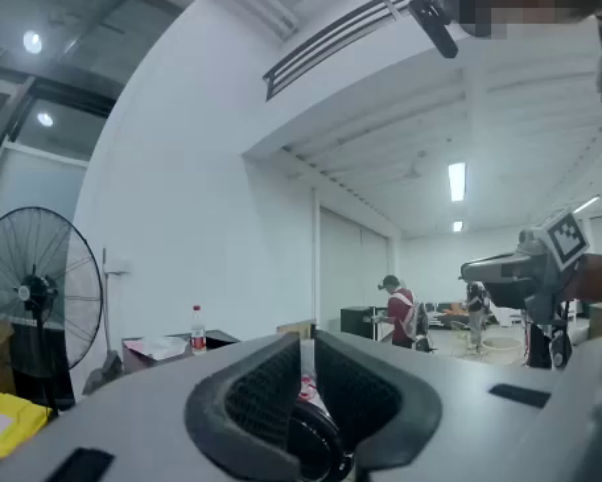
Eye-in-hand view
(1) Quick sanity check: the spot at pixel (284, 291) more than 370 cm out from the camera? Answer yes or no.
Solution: no
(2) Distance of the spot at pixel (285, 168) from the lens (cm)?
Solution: about 223.1 cm
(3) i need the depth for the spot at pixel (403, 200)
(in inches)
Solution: about 130.0 in
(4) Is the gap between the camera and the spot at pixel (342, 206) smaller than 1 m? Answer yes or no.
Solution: no
